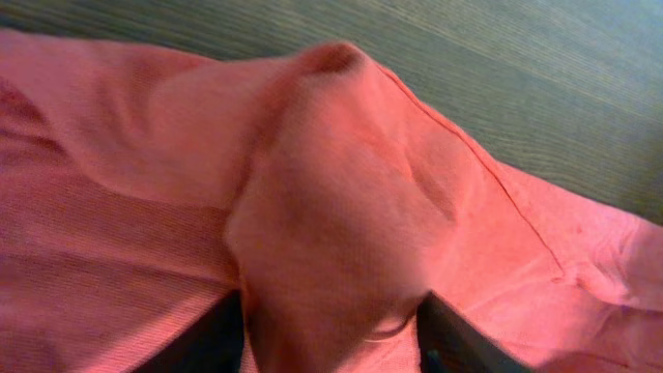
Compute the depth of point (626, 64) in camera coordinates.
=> 0.274 metres
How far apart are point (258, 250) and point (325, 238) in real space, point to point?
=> 0.022 metres
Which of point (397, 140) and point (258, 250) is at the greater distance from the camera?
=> point (397, 140)
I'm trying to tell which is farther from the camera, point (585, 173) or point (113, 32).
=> point (585, 173)
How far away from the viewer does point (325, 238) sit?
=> 0.106 metres
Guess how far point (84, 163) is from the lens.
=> 0.100 metres
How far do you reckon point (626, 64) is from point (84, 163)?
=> 0.374 metres
